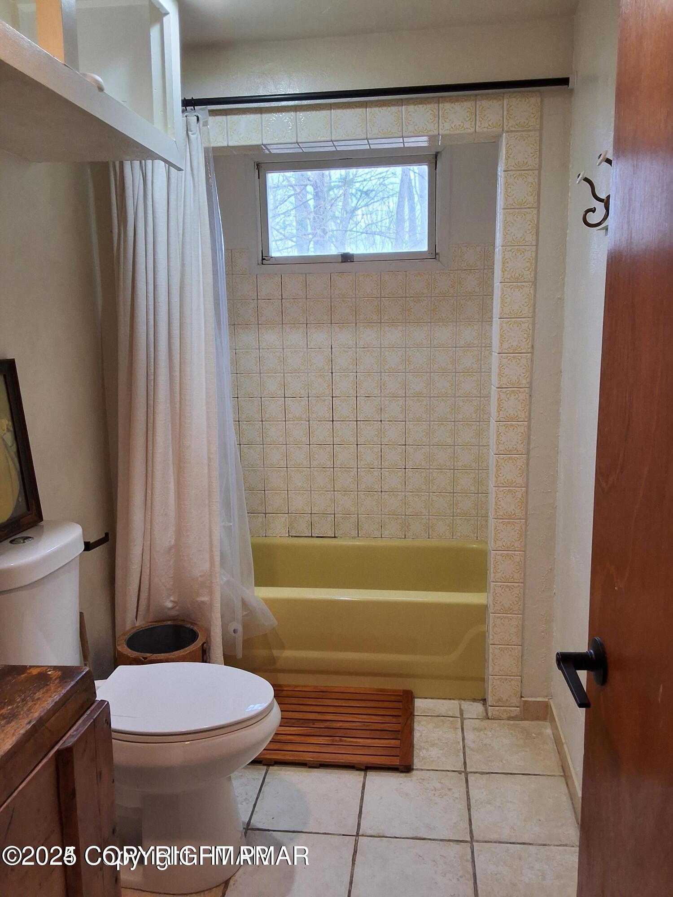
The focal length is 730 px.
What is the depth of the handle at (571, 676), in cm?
91.3
